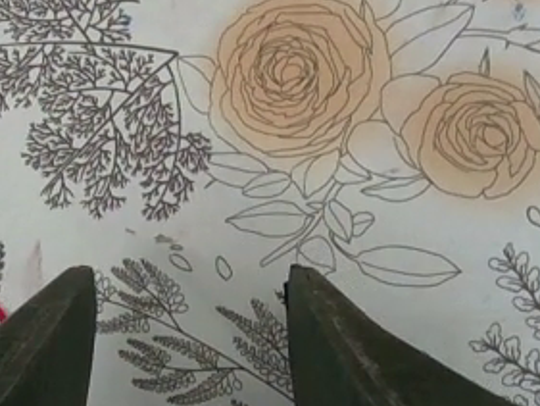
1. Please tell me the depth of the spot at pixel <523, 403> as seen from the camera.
about 6.0 in
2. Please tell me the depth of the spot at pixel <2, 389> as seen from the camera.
about 3.3 in
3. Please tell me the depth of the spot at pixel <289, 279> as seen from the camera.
about 6.3 in
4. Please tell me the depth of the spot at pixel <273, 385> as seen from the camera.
about 6.4 in
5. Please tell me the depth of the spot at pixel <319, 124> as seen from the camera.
about 6.6 in
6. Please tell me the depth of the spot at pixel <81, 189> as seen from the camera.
about 7.0 in
